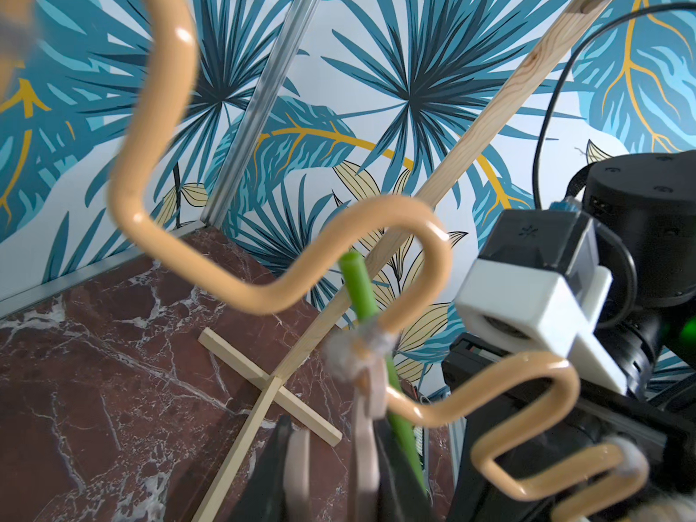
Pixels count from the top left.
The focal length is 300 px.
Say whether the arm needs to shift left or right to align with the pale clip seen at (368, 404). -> Easy: right.
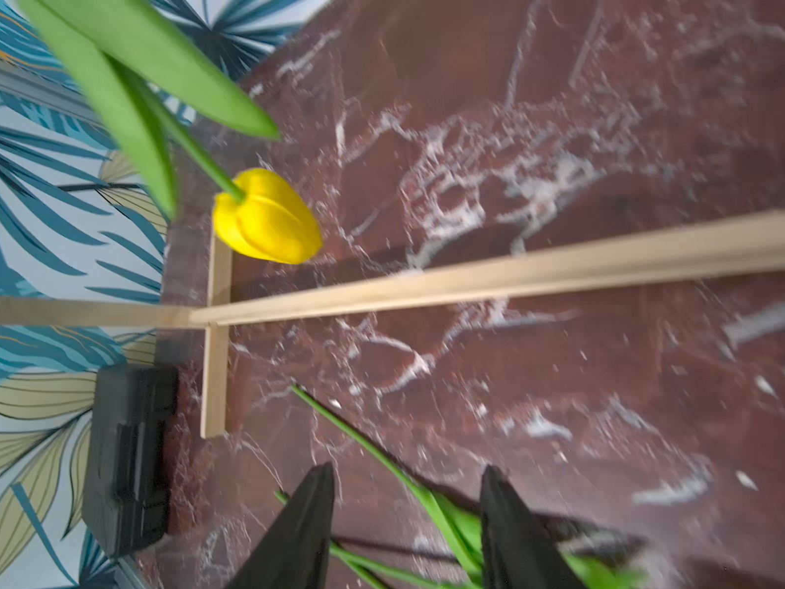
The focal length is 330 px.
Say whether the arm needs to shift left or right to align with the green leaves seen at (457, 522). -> Easy: right.
